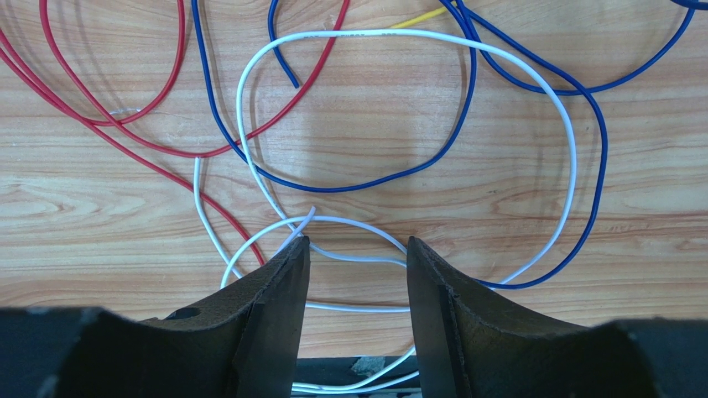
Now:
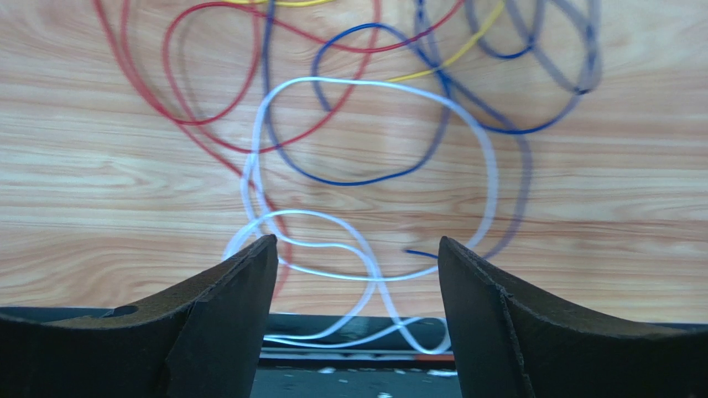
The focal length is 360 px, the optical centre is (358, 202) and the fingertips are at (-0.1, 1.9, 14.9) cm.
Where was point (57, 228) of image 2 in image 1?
out of view
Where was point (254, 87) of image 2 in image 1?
[191, 62]
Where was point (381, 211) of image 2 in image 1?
[389, 220]
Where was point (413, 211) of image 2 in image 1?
[435, 218]
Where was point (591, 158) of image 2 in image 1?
[699, 119]
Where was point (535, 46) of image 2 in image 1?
out of view
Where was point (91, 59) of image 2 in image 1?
out of view
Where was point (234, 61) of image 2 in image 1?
[156, 27]
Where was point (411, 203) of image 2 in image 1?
[431, 206]
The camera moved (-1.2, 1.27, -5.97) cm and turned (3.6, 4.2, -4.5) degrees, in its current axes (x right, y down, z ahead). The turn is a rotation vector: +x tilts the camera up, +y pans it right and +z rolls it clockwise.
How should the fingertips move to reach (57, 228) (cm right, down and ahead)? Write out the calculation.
In image 1: out of view, so can't triangulate
Estimated depth ≈ 20.2 cm
Right of the camera ≈ -17.1 cm
Down from the camera ≈ 1.4 cm
Offset = (right, down, depth) − fingertips = (-17.1, 1.4, 20.2) − (-0.1, 1.9, 14.9) = (-17.0, -0.5, 5.3) cm
Between the fingers? no
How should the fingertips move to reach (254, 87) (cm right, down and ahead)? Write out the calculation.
In image 1: (191, 62)
Lens distortion: small
Without the rotation = (191, 62) rotated by (-3.6, -4.2, 4.5) degrees = (173, 69)
Disparity in x = 173 − 254 = -81 px
Pixels from centre = 173 − 358 = -185 px
Depth = (focal length × move right − pixels from centre × move ahead) ÷ disparity = (360 × (-1.2) − (-185) × (-5.97)) ÷ (-81) = (-432 − 1104.45) ÷ (-81) = -1536.45 ÷ (-81) = 19.0 cm
Right of the camera = (x − centre x) × depth ÷ focal length = (254 − 358) × 19.0 ÷ 360 = -5.5 cm
Down from the camera = (y − centre y) × depth ÷ focal length = (87 − 202) × 19.0 ÷ 360 = -6.1 cm
Offset = (right, down, depth) − fingertips = (-5.5, -6.1, 19.0) − (-0.1, 1.9, 14.9) = (-5.4, -8.0, 4.1) cm
Between the fingers? no
